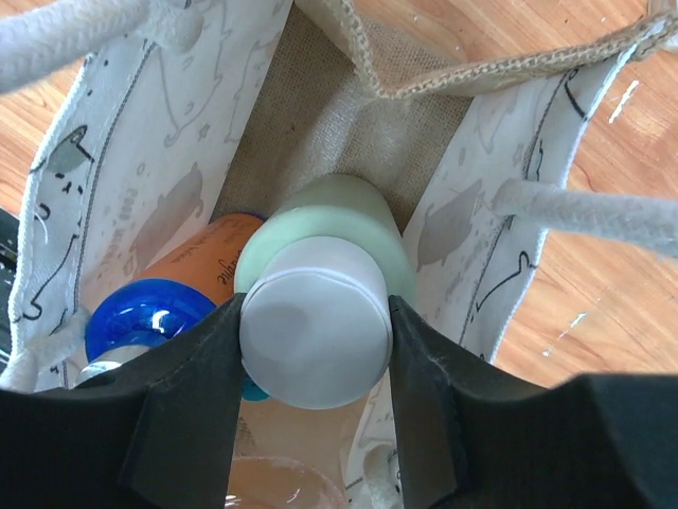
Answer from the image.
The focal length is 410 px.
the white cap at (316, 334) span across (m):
0.044
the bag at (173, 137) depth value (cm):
17.7
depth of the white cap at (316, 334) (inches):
4.7
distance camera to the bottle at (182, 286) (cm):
15.3
